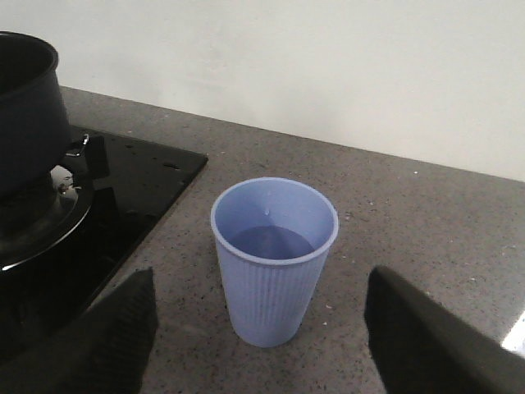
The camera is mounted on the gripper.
Prompt: How far should the jaws open to grab the light blue cup?
(1) 71 mm
(2) 287 mm
(3) 35 mm
(4) 143 mm
Response: (1) 71 mm

Prompt: How long do you think the light blue cup is?
(1) 68 mm
(2) 117 mm
Response: (2) 117 mm

Prompt: Could you estimate how far the burner near x=38, y=217 is from the camera?
(1) 647 mm
(2) 127 mm
(3) 376 mm
(4) 218 mm
Response: (3) 376 mm

